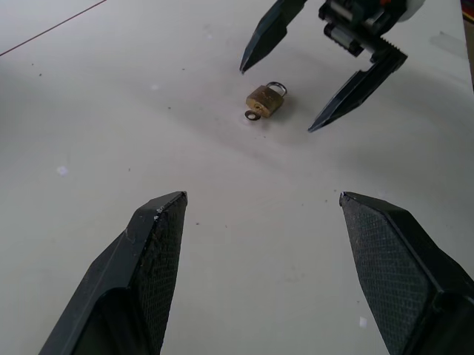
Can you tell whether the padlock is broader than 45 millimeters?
Nope
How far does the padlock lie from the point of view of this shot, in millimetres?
237 millimeters
